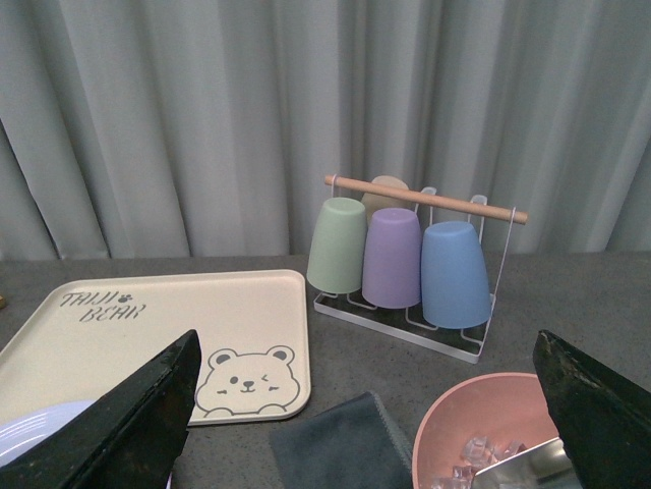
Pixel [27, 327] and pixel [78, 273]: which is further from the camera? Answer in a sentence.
Of pixel [27, 327] and pixel [78, 273], the one farther from the camera is pixel [78, 273].

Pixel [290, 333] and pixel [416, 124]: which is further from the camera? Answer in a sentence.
Of pixel [290, 333] and pixel [416, 124], the one farther from the camera is pixel [416, 124].

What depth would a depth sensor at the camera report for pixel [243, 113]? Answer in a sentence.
From where the picture was taken, pixel [243, 113] is about 59 centimeters away.

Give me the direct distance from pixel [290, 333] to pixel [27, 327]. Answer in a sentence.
distance from pixel [290, 333] to pixel [27, 327] is roughly 36 centimeters

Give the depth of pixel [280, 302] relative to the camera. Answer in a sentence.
In camera coordinates, pixel [280, 302] has a depth of 60 centimeters.

